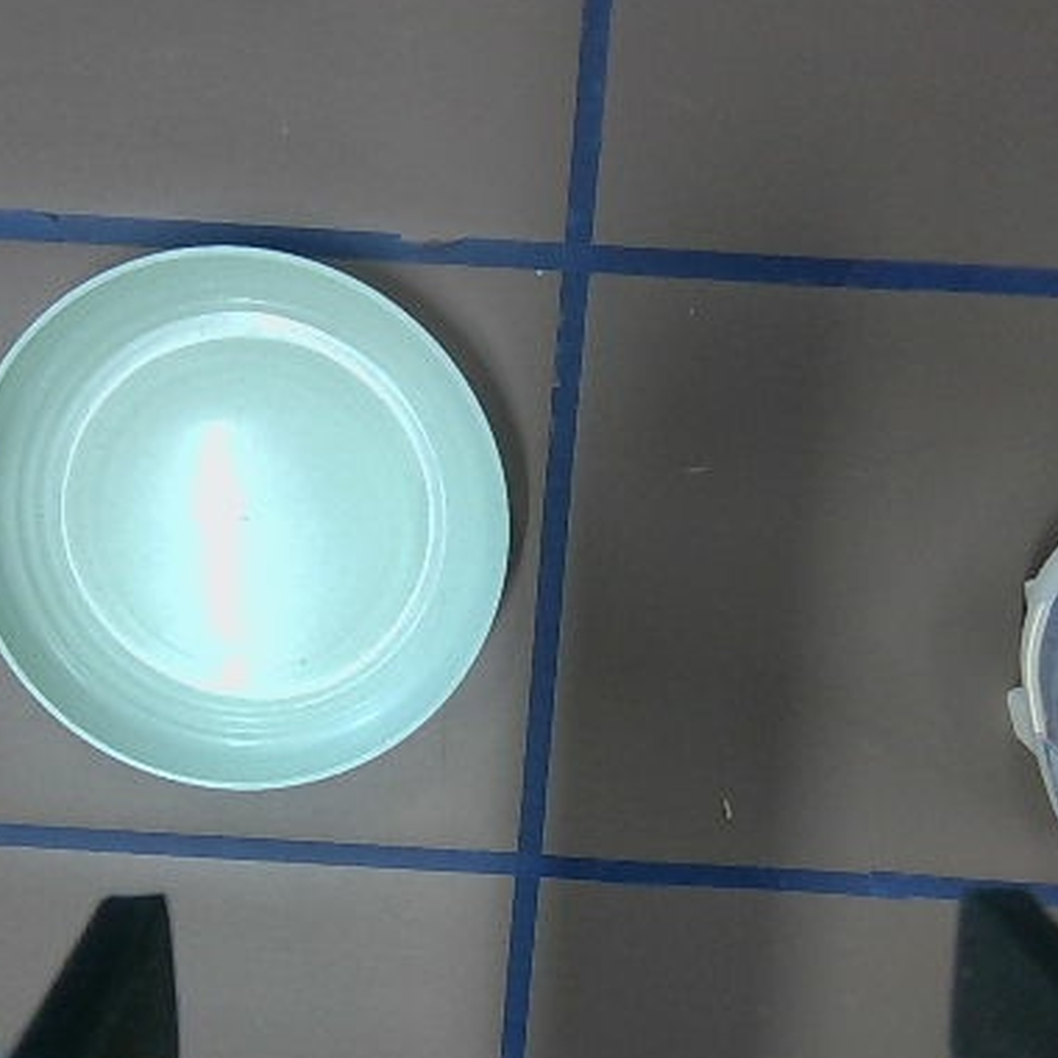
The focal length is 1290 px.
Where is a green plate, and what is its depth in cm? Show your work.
Pixel: (238, 513)
Endpoints: (235, 249), (235, 789)
Size in the image = 789 - 249 = 540 px
True size ≈ 20.2 cm
Distance = focal length · true size / size in the image = 1290 · 20.2 / 540 = 48.3 cm
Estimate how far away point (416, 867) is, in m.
0.513
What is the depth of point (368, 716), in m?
0.497
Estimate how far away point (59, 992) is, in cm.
12.2
